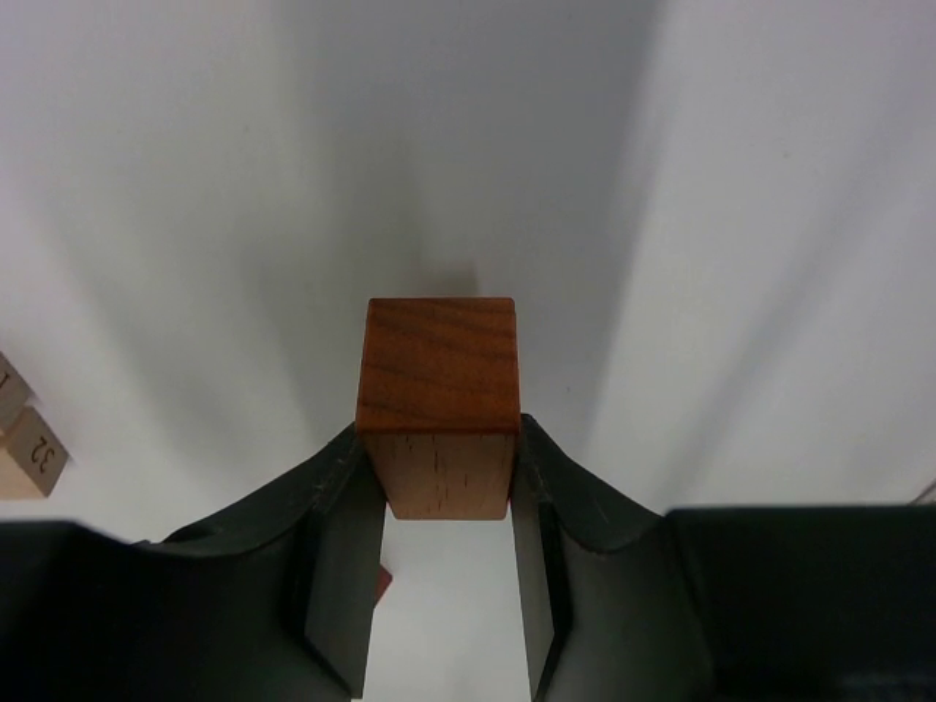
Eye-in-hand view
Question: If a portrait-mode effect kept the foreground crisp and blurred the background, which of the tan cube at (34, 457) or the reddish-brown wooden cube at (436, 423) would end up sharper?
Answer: the reddish-brown wooden cube

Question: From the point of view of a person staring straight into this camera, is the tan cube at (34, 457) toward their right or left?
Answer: right

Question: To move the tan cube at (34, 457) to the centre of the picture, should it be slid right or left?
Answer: right

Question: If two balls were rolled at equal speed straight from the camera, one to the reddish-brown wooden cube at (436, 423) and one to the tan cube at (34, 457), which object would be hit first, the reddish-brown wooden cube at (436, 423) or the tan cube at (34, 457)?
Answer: the reddish-brown wooden cube

